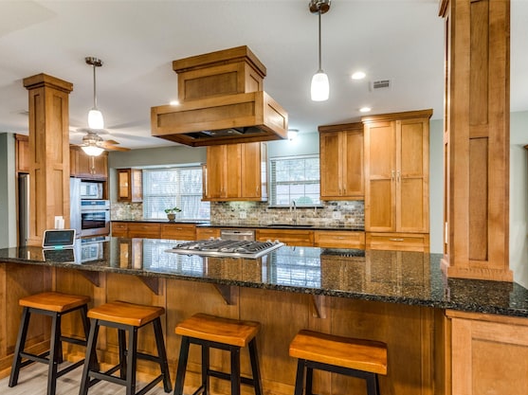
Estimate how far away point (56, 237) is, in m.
2.50
